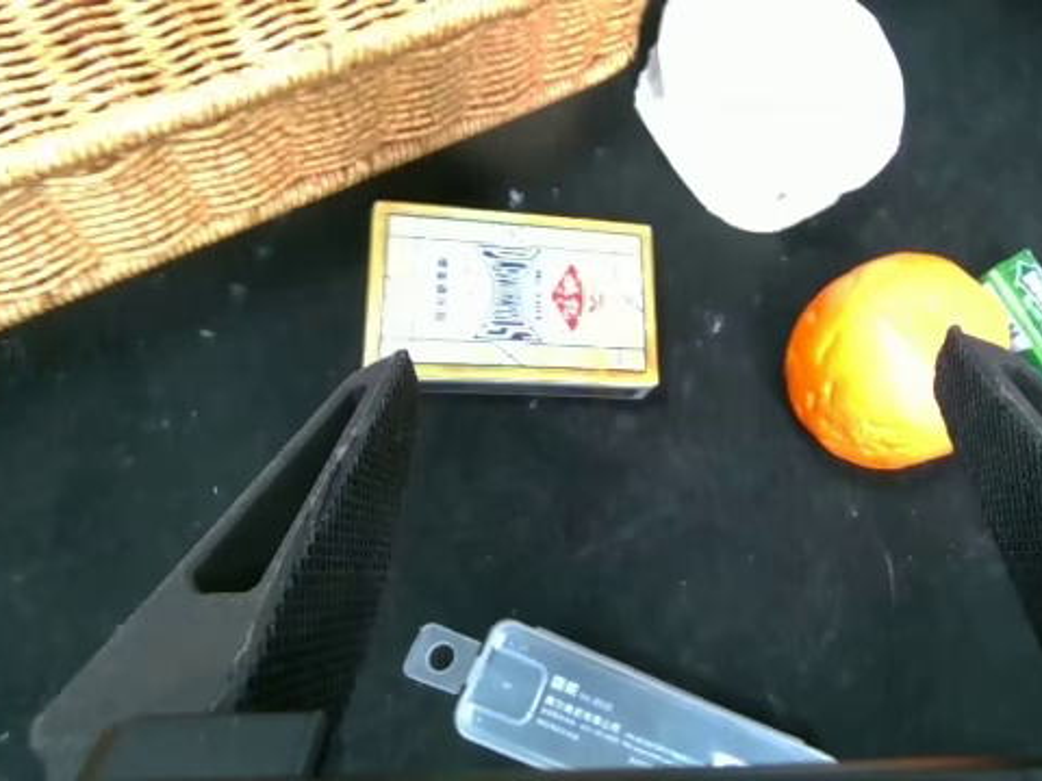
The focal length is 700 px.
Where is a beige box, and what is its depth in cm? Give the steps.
Pixel: (513, 298)
Edge pixels: (368, 293), (654, 312)
Size in pixels = sqrt((654 - 368)**2 + (312 - 293)**2) = 287 px
Physical size ~ 9.5 cm
Distance = focal length * physical size / size in pixels = 700 * 9.5 / 287 = 23.2 cm
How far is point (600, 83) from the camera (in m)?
0.287
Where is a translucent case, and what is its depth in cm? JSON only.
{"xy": [615, 706], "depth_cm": 21.3}
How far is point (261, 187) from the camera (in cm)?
22.3
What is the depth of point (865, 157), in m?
0.267
